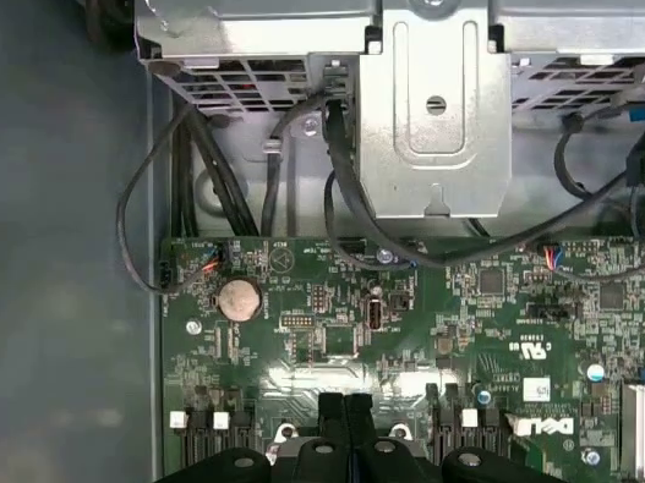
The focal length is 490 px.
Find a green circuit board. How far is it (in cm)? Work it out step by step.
Location: (542, 349)
Opposite edges: (162, 346), (624, 385)
Span in the image = √((624 - 162)² + (385 - 346)²) = 464 px
Physical span ≈ 22.8 cm
Depth = focal length × physical span / span in the image = 490 × 22.8 / 464 = 24.1 cm
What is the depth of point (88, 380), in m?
0.172
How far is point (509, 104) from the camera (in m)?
0.154
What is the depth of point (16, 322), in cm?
12.6
